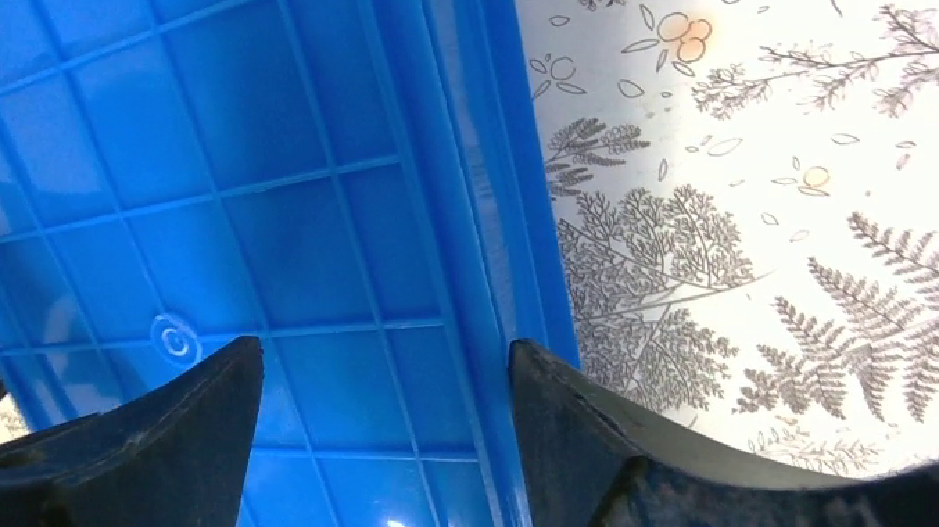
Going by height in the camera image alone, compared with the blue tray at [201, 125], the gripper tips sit lower.
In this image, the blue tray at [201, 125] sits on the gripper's left.
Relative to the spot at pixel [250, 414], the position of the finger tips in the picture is higher.
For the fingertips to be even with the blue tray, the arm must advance 3.8 centimeters.
